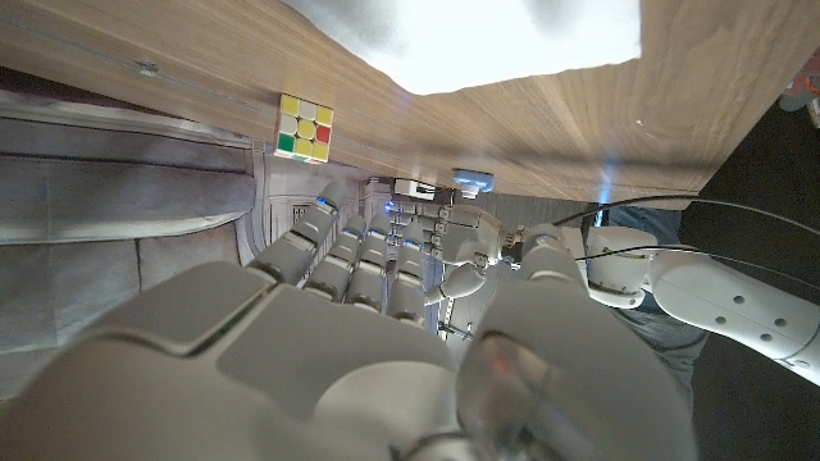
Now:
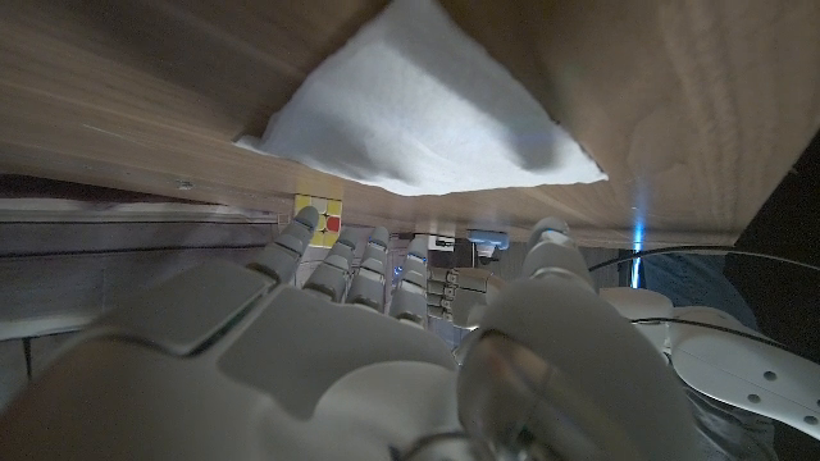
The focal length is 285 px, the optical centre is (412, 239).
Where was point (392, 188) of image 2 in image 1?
[398, 76]
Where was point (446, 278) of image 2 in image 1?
[438, 214]
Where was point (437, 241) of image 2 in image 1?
[418, 187]
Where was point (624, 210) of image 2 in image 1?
[627, 126]
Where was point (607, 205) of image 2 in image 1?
[615, 116]
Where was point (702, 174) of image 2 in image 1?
[736, 51]
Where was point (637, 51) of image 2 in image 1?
out of view
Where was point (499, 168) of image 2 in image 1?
[532, 34]
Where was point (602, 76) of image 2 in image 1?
out of view
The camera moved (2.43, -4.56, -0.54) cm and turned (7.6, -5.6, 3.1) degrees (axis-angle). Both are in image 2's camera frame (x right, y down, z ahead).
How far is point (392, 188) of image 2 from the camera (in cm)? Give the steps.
In image 1: (398, 76)
Lens distortion: small, but non-square pixels can throw off triangulation
Estimated depth ≈ 24.8 cm
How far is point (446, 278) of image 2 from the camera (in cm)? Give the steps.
In image 1: (438, 214)
Lens distortion: small
With the camera's turn undone = (438, 214) rotated by (-7.6, 5.6, -3.1) degrees = (466, 250)
Parallax in y = 250 - 278 = -28 px
Pixels from centre = 250 - 239 = 11 px
Depth = (focal length · move down - pixels from centre · move ahead) / parallax = (285 · (-4.56) - 11 · (-0.54)) / (-28) = (-1299.6 - (-5.94)) / (-28) = -1293.66 / (-28) = 46.2 cm
